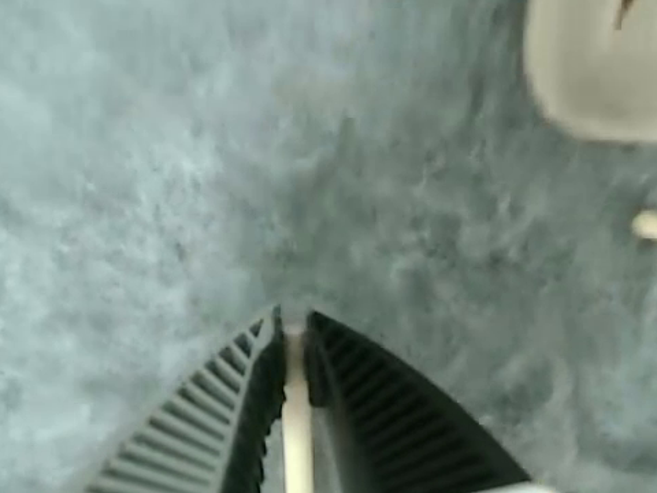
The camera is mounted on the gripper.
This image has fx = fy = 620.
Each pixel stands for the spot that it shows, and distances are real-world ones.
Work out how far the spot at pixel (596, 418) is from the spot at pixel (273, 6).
~117 mm
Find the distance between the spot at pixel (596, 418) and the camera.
I'd say 145 mm.
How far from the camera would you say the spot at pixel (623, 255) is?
I'd say 137 mm.
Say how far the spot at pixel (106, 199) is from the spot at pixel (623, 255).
Looks like 112 mm.
